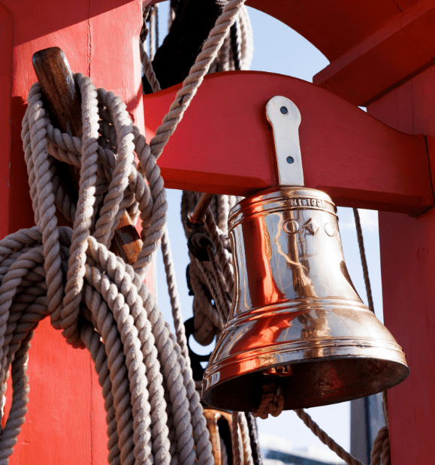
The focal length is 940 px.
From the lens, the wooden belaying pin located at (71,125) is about 1.19 m away.
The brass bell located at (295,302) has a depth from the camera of 1.37 m.
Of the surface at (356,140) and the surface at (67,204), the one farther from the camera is the surface at (356,140).
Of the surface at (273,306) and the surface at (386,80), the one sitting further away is the surface at (386,80).
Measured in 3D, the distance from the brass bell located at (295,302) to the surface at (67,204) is 0.38 m.
